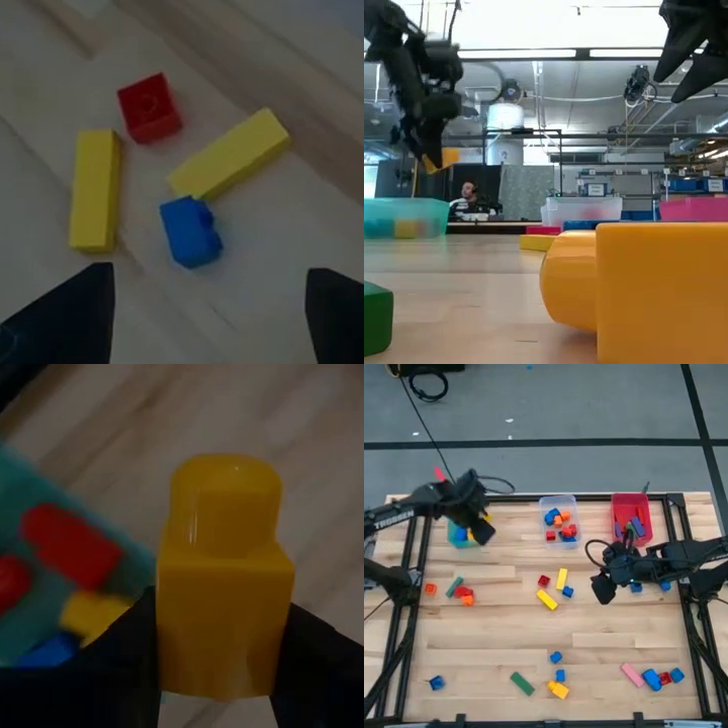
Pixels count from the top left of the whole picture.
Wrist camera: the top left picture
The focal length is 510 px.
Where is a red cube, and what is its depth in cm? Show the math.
Pixel: (151, 106)
Edge pixels: (138, 82), (159, 140)
Span in the image = sqrt((159 - 138)^2 + (140 - 82)^2) = 62 px
True span: about 3.8 cm
Depth = focal length * true span / span in the image = 510 * 3.8 / 62 = 31.3 cm
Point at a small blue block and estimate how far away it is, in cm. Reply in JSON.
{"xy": [191, 229], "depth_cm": 26.8}
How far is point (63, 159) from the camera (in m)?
0.341
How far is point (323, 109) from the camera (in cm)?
30.0
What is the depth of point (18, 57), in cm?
37.7
